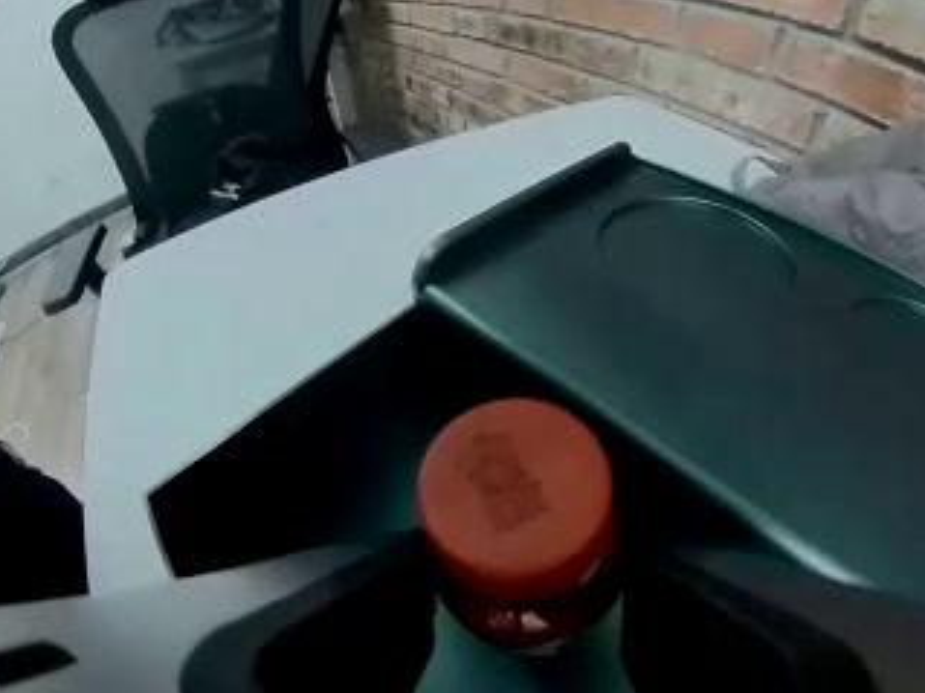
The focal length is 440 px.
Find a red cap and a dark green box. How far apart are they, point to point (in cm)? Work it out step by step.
Red cap: pixel (517, 514), depth ≈ 8.4 cm
Dark green box: pixel (288, 450), depth ≈ 14.7 cm
Gap in the image plane ≈ 8.7 cm
Depth gap = 14.7 - 8.4 = 6.3 cm
Straight-line distance = sqrt(gap in the image plane^2 + depth gap^2) = sqrt(8.7^2 + 6.3^2) = 10.7 cm
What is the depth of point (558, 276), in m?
0.161
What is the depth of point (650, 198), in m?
0.196
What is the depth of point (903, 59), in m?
0.262
